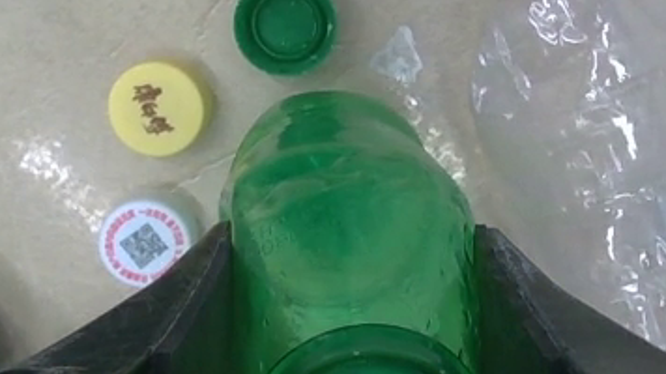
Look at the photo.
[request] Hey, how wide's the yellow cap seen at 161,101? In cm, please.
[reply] approximately 2.9 cm
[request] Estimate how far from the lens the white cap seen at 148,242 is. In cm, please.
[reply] approximately 23.0 cm
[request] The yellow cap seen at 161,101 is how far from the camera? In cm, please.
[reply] approximately 22.0 cm
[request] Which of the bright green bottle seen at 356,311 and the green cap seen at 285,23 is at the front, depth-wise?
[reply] the bright green bottle
